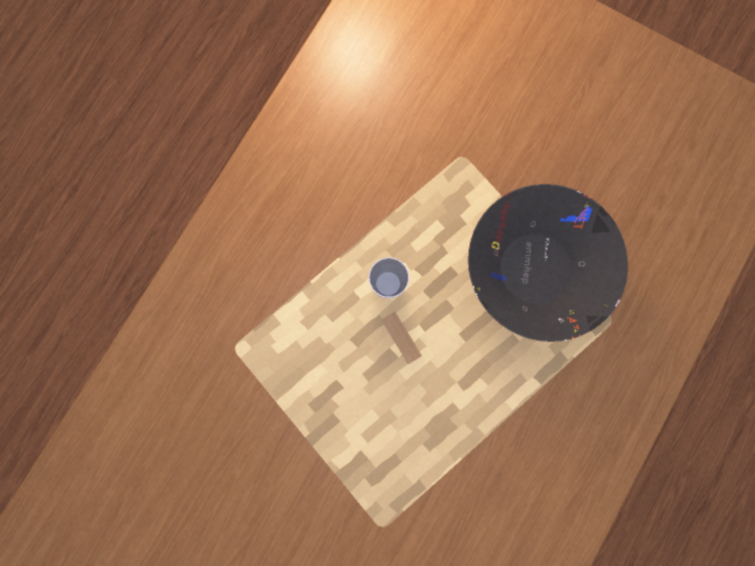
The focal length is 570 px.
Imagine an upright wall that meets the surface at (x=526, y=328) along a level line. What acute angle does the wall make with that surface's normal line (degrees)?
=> 49 deg
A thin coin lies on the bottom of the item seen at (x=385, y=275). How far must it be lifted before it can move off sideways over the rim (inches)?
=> 2.3 inches
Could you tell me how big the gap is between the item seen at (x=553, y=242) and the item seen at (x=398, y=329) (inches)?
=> 4.2 inches
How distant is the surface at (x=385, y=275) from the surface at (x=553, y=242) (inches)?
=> 9.1 inches
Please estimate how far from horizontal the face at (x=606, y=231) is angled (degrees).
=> 50 deg
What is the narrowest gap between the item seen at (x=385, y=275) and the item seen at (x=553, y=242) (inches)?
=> 2.9 inches
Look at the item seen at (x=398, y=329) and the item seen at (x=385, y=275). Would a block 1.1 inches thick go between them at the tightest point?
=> No
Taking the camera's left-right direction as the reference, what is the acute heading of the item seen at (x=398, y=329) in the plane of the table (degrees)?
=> 59 deg
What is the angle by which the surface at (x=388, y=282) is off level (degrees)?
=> 0 deg
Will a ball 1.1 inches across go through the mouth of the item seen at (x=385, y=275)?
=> Yes
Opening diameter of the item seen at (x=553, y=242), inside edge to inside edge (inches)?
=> 7.7 inches
